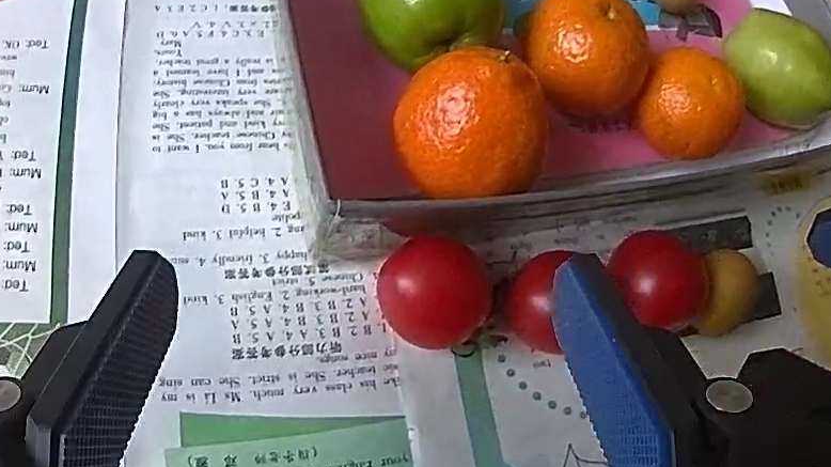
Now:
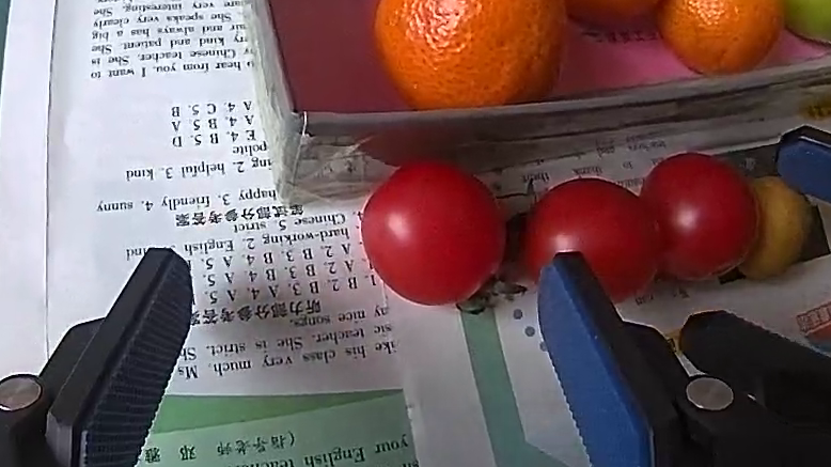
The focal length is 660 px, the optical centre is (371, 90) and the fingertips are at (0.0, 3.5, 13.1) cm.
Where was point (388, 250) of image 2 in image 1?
[397, 303]
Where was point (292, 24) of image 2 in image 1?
[325, 119]
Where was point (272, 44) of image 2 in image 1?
[310, 138]
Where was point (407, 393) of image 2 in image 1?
[408, 419]
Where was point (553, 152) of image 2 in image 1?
[538, 225]
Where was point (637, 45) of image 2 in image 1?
[615, 134]
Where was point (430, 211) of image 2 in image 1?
[433, 273]
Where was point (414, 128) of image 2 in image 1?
[423, 212]
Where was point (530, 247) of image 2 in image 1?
[513, 305]
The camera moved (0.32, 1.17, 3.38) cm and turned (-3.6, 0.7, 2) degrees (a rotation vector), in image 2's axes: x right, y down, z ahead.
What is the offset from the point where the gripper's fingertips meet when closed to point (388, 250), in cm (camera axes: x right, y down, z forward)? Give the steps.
Same point in image 1: (397, 303)
Lens distortion: small
With the camera's turn undone = (397, 303) rotated by (3.6, -0.7, -2) degrees = (395, 257)
Disparity in x = 395 - 388 = 7 px, too small to triangulate
Estimated depth: about 12.6 cm
Right of the camera = (x - centre x) * depth / focal length = (388 - 371) * 12.6 / 660 = 0.3 cm
Down from the camera = (y - centre y) * depth / focal length = (250 - 90) * 12.6 / 660 = 3.1 cm
Offset = (right, down, depth) - fingertips = (0.3, 3.1, 12.6) - (0.0, 3.5, 13.1) = (0.3, -0.4, -0.5) cm
Would closing now pinch that exact spot? yes
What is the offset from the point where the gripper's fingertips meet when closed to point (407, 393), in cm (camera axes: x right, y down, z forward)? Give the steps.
Same point in image 1: (408, 419)
Lens distortion: too large to triangulate
Estimated depth: about 13.0 cm
Right of the camera: about 0.8 cm
Down from the camera: about 6.5 cm
Offset = (right, down, depth) - fingertips = (0.8, 6.5, 13.0) - (0.0, 3.5, 13.1) = (0.8, 3.0, -0.1) cm
Would closing now pinch that exact spot? no
